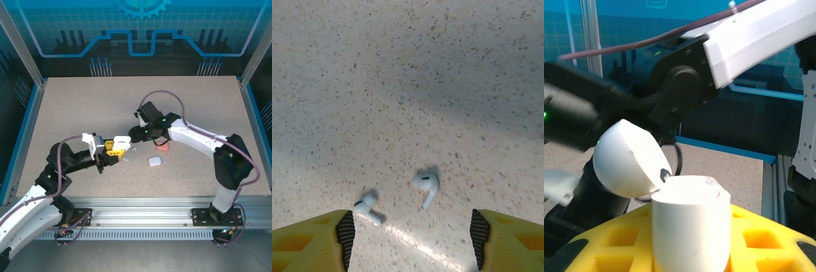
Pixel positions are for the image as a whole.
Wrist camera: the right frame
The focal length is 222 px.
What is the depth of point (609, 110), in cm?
19.1
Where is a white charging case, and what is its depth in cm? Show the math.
Position in the image: (688, 221)
Endpoints: (652, 223), (730, 223)
Span in pixels = 730 - 652 = 78 px
True span: about 1.9 cm
Distance from the camera = focal length * true span / span in pixels = 222 * 1.9 / 78 = 5.4 cm
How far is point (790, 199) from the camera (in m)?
0.540
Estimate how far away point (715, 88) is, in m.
0.214
